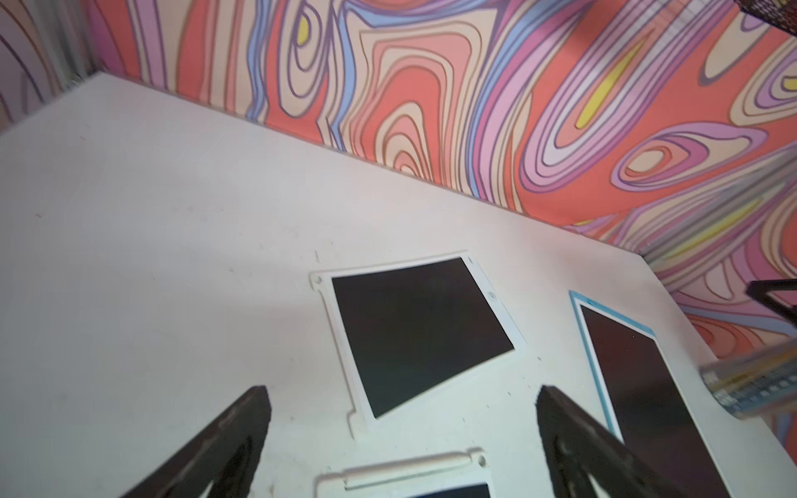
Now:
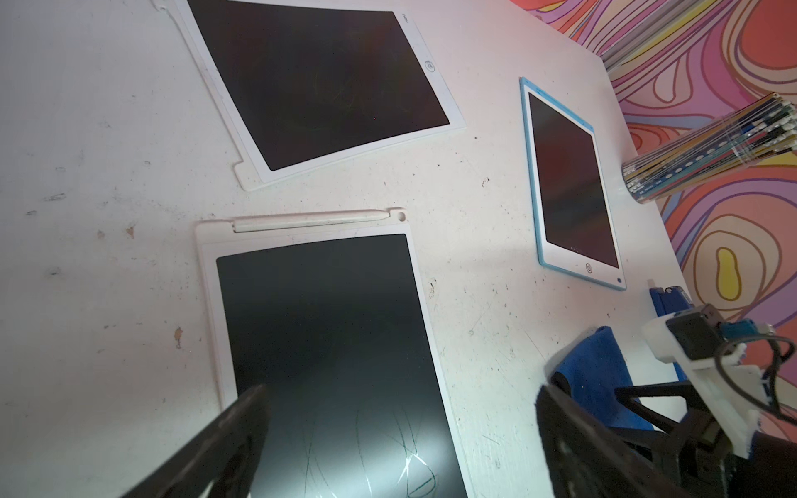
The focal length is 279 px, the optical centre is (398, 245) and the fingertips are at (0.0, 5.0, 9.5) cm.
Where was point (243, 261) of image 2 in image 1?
out of view
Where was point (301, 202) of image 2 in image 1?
[396, 448]
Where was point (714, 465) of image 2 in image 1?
out of view
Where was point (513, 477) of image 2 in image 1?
out of view
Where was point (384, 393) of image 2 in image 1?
out of view
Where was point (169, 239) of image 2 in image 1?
[296, 494]
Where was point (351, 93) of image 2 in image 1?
[434, 332]
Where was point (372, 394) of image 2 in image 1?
out of view
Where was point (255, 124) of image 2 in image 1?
[366, 374]
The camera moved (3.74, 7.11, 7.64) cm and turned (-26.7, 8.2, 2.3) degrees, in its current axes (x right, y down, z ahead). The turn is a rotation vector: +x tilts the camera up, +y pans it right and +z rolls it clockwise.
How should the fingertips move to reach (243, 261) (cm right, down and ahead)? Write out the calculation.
Same point in image 1: out of view, so can't triangulate
Estimated depth ~ 18.1 cm
Right of the camera = (x - centre x) * depth / focal length = (243 - 398) * 18.1 / 279 = -10.1 cm
Down from the camera = (y - centre y) * depth / focal length = (261 - 245) * 18.1 / 279 = 1.0 cm
Offset = (right, down, depth) - fingertips = (-10.1, 1.0, 18.1) - (0.0, 5.0, 9.5) = (-10.1, -4.0, 8.6) cm
Between the fingers? no
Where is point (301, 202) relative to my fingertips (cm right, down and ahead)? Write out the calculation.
Same point in image 1: (396, 448)
Lens distortion: small, but non-square pixels can throw off triangulation
Estimated depth ~ 21.1 cm
Right of the camera ~ -7.3 cm
Down from the camera ~ -3.0 cm
Offset = (right, down, depth) - fingertips = (-7.3, -3.0, 21.1) - (0.0, 5.0, 9.5) = (-7.3, -8.0, 11.6) cm
Between the fingers? no
